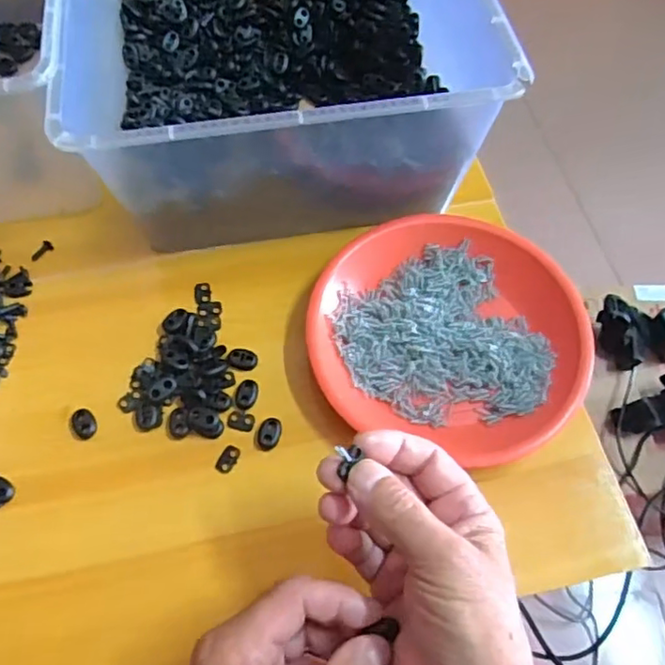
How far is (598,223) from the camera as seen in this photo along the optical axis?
6.324 ft

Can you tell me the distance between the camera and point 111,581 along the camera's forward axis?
1.218 ft

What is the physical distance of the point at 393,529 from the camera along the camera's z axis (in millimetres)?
276

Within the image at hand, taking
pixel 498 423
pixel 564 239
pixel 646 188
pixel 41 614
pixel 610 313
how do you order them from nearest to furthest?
pixel 41 614 < pixel 498 423 < pixel 610 313 < pixel 564 239 < pixel 646 188

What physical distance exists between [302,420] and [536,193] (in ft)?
3.283

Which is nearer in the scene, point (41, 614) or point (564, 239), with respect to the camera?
point (41, 614)

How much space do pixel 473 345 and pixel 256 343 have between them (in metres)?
0.158

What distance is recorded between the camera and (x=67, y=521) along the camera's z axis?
0.389m

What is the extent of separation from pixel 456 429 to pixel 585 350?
0.105m

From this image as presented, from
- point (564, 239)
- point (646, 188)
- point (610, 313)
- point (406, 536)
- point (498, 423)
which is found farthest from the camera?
point (646, 188)

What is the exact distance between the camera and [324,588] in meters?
0.293

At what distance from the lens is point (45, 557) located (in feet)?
1.243

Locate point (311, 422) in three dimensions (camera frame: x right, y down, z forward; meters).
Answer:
(-0.015, 0.062, 0.427)

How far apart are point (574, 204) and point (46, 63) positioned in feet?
3.327

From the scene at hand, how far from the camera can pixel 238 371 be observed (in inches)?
17.38

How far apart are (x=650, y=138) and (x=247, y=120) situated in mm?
1670

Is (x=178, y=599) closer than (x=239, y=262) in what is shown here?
Yes

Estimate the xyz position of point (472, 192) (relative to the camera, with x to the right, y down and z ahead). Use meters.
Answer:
(0.120, -0.120, 0.523)

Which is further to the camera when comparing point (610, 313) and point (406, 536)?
point (610, 313)

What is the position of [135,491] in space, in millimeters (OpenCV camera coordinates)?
(-128, 104, 400)

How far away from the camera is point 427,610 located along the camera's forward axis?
26.3 cm

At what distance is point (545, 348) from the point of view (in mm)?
438

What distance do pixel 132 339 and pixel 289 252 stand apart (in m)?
0.136
